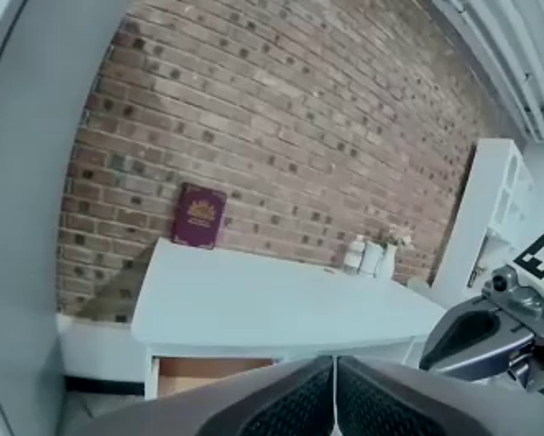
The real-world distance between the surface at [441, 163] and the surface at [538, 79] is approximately 1.14 m.
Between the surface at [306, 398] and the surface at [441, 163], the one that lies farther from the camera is the surface at [441, 163].
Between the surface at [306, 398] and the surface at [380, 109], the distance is 1.31 m.
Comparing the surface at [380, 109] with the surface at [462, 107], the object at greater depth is the surface at [462, 107].
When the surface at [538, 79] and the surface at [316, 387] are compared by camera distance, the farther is the surface at [538, 79].
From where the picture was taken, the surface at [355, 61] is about 1.01 m away.
